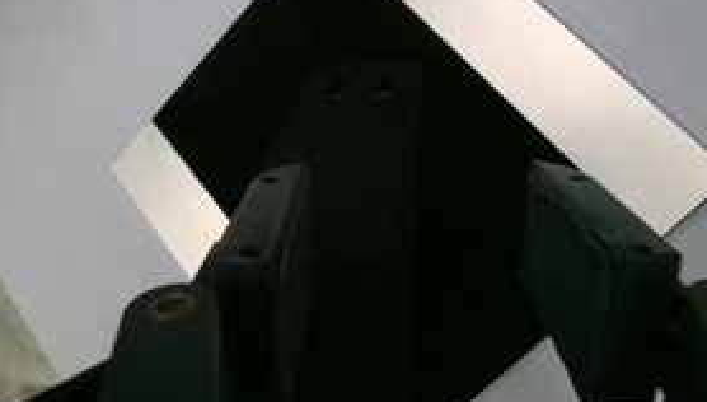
Between the plate @ (542,80) and the surface at (174,227), what's the distance?
=> ~0.150 metres
distance from camera to the plate @ (542,80)?
=> Approximately 0.174 metres.
How far away from the viewer does the surface at (667,237) sit?
=> It's 0.164 metres away.
Give me the depth of the surface at (230,187).
=> Around 0.213 metres.
